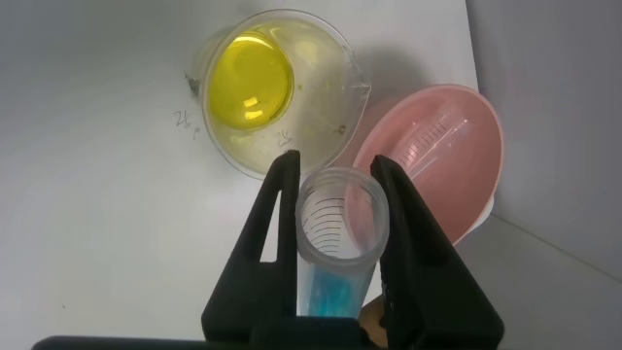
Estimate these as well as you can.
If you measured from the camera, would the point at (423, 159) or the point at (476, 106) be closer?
point at (476, 106)
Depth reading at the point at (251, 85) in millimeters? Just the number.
237
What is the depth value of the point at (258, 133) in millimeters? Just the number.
256
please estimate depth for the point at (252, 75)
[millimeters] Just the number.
235
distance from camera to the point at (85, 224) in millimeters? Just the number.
232
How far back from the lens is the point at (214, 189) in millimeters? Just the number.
259
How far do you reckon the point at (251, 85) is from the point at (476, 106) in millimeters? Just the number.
174
